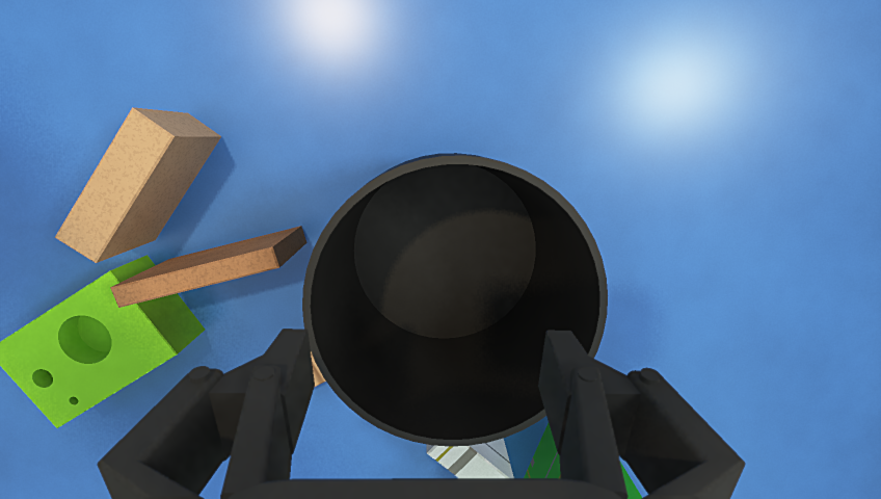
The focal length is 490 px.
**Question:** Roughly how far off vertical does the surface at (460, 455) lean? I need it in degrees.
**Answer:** 90 degrees.

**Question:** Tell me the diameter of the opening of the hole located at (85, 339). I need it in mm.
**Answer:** 25 mm.

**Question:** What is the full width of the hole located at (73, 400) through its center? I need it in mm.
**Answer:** 4 mm.

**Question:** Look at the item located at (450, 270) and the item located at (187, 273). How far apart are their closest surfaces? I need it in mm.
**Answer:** 19 mm.

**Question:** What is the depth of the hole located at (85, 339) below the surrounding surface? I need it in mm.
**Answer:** 14 mm.

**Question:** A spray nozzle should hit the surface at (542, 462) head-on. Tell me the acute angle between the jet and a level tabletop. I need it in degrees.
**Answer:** 0 degrees.

